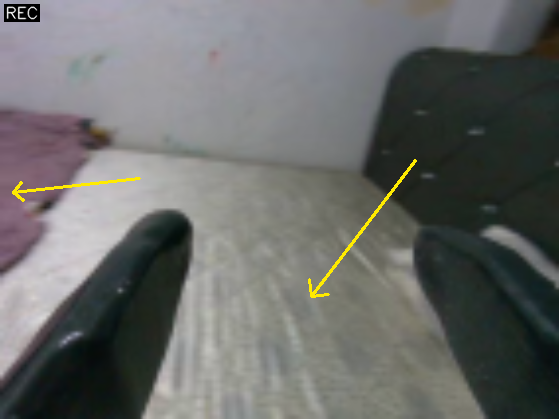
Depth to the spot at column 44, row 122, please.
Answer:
Somewhere near 118.7 cm.
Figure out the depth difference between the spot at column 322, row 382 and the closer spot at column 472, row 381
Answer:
The spot at column 322, row 382 is 47.7 cm farther back.
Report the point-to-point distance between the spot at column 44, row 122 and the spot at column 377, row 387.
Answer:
Around 127.7 cm.
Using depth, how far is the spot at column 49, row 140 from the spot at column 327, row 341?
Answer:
~107.9 cm
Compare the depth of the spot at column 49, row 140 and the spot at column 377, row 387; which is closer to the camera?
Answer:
That's the spot at column 377, row 387.
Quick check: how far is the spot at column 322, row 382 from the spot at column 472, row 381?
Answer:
That's roughly 53.3 cm.
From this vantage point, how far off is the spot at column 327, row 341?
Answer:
63.9 cm from the camera.
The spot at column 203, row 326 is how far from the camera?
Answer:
The camera is 61.5 cm from the spot at column 203, row 326.
